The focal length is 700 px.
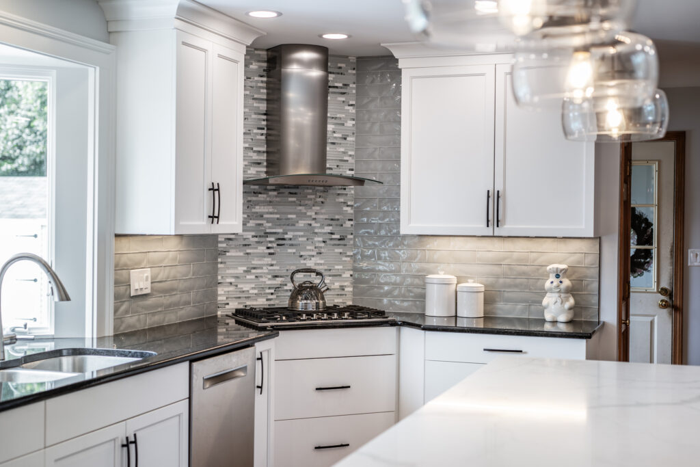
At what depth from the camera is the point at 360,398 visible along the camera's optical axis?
363 centimetres

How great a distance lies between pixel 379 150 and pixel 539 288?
1.22 m

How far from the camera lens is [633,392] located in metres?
1.99

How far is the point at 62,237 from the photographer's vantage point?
3047 millimetres

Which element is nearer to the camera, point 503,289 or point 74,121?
point 74,121

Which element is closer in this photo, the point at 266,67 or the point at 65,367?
the point at 65,367

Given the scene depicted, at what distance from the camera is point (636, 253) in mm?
5301

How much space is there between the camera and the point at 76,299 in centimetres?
306

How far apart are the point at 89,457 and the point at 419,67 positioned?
2589mm

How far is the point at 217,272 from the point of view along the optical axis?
13.0 feet

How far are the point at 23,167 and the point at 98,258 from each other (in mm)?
504

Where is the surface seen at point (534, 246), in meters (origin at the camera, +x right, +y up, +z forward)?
(1.04, -0.07, 3.96)

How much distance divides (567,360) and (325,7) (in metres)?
1.89

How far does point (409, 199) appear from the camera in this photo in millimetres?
3846

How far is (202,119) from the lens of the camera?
329 cm

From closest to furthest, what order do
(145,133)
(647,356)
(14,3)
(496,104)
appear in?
(14,3) < (145,133) < (496,104) < (647,356)

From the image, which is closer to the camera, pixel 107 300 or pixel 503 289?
pixel 107 300

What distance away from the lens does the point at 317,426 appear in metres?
3.55

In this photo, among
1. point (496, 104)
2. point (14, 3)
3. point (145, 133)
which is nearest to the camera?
point (14, 3)

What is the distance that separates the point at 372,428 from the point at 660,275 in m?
2.76

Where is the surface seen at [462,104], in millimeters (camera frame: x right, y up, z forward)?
(606, 696, 3764)

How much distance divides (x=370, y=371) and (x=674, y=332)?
8.92 feet

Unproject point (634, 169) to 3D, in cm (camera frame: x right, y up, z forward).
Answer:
(215, 48, 530)
